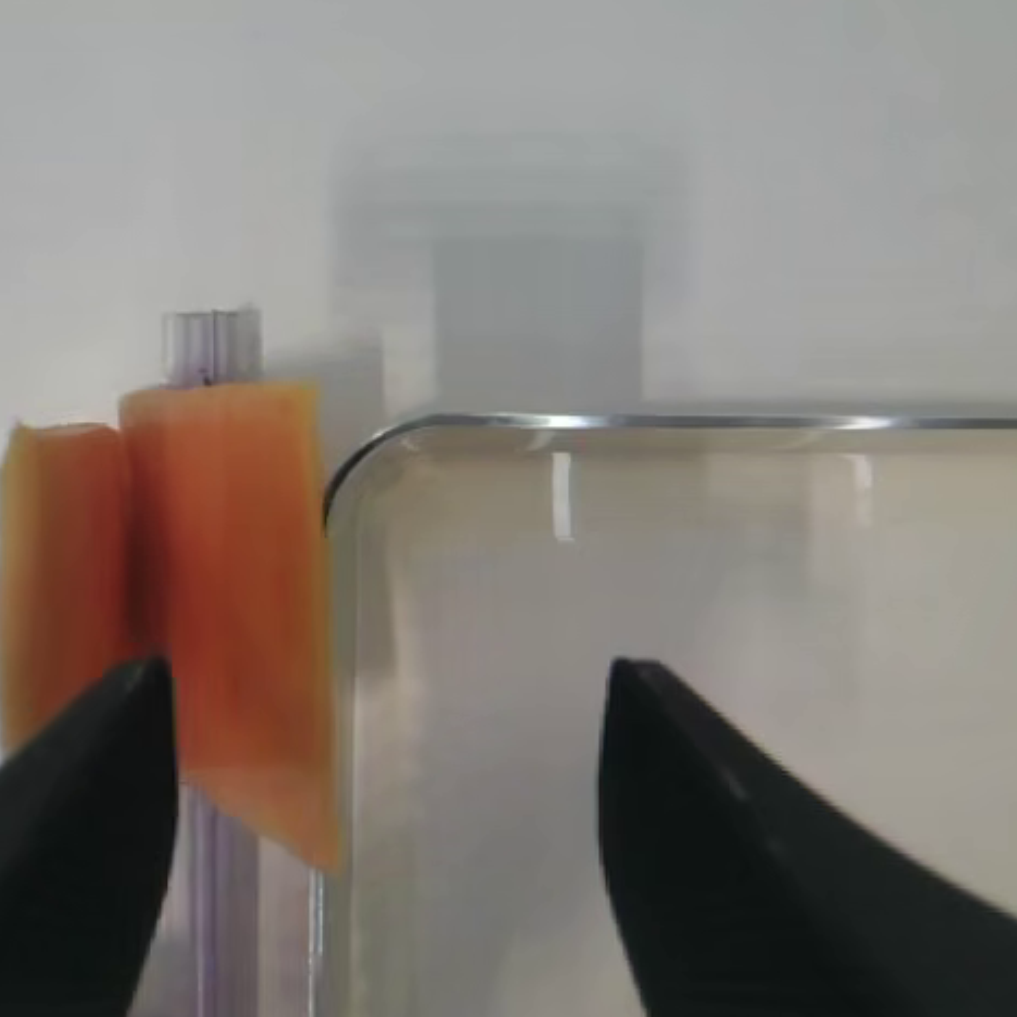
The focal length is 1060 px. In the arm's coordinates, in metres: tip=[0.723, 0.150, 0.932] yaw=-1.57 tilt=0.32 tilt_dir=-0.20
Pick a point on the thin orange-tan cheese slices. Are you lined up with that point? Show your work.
Thin orange-tan cheese slices: pixel (168, 602)
Going straight down, the gripper lands at: (345, 539)
Error right in the picture ≈ -0.038 m
Error up in the picture ≈ -0.007 m
Picture right, in the arm's axes = (cos(yaw), sin(yaw)) = (cos(-1.57), sin(-1.57)) = (0.001, -1.000)
Picture up, in the arm's axes = (-sin(yaw), cos(yaw)) = (1.000, 0.001)
Move = error right · picture right + error up · picture up = -0.038 · (0.001, -1.000) + (-0.007) · (1.000, 0.001) = (-0.007, 0.038) m
New position = tip + move = (0.723, 0.150) + (-0.007, 0.038) = (0.716, 0.188) m
Length of the move = √((-0.007)² + 0.038²) = 0.039 m
Lined up (within 0.02 m)? 0.039 ≥ 0.02, so no
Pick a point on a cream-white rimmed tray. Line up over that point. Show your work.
Cream-white rimmed tray: pixel (401, 443)
Going straight down, the gripper lands at: (345, 539)
Error right in the picture ≈ 0.014 m
Error up in the picture ≈ 0.023 m
Picture right, in the arm's axes = (cos(yaw), sin(yaw)) = (cos(-1.57), sin(-1.57)) = (0.001, -1.000)
Picture up, in the arm's axes = (-sin(yaw), cos(yaw)) = (1.000, 0.001)
Move = error right · picture right + error up · picture up = 0.014 · (0.001, -1.000) + 0.023 · (1.000, 0.001) = (0.023, -0.014) m
New position = tip + move = (0.723, 0.150) + (0.023, -0.014) = (0.746, 0.136) m
Length of the move = √(0.023² + (-0.014)²) = 0.027 m
Lined up before moving (within 0.02 m)? 0.027 ≥ 0.02, so no
